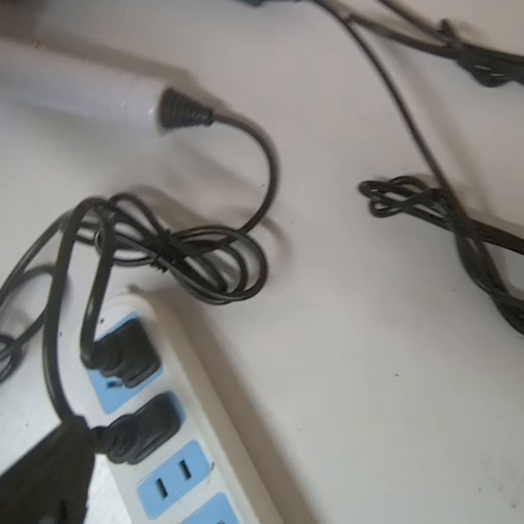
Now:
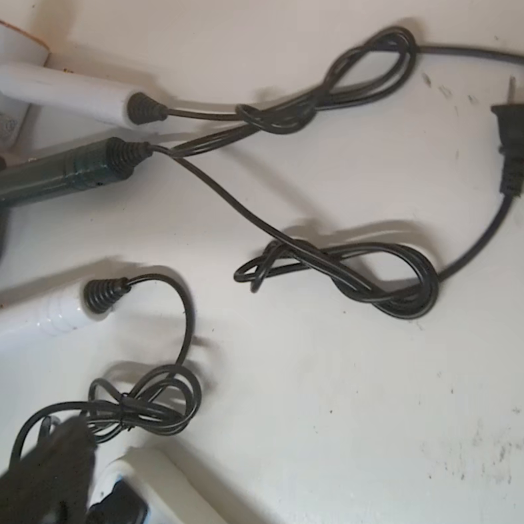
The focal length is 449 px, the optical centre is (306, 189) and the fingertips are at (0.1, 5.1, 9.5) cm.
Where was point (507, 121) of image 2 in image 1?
out of view
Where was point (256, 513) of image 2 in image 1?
[267, 429]
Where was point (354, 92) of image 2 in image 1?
out of view
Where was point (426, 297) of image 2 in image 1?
out of view
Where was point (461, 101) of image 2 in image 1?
out of view
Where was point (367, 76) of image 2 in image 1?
out of view
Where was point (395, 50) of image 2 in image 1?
out of view
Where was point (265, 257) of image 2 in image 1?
[412, 192]
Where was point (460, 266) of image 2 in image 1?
out of view
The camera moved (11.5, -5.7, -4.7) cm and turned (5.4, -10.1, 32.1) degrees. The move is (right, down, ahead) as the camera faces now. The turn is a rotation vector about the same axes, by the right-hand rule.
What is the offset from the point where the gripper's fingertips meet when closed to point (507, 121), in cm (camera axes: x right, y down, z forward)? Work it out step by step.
In image 1: out of view, so can't triangulate
Depth by eye ≈ 23.2 cm
Right of the camera ≈ 10.3 cm
Down from the camera ≈ -3.3 cm
From the fingertips = (right, down, depth) - fingertips = (10.3, -3.3, 23.2) - (0.1, 5.1, 9.5) = (10.2, -8.4, 13.7) cm
If I closed now, would that point be between the fingertips? no
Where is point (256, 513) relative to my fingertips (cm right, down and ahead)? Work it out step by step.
In image 1: (267, 429)
Lens distortion: small
Without the rotation = (267, 429) rotated by (-5.4, 10.1, -32.1) degrees = (500, 452)
Shift in x = 500 - 256 = 244 px
Pixels from centre = 500 - 306 = 194 px
Depth = (focal length × move right - pixels from centre × move ahead) / shift = (449 × 11.5 - 194 × (-4.7)) / 244 = (5163.5 - (-911.8)) / 244 = 6075.3 / 244 = 24.9 cm
Right of the camera ≈ -2.8 cm
Down from the camera ≈ 16.8 cm
From the fingertips = (right, down, depth) - fingertips = (-2.8, 16.8, 24.9) - (0.1, 5.1, 9.5) = (-2.9, 11.7, 15.4) cm
If I closed now, would that point be between the fingertips? no
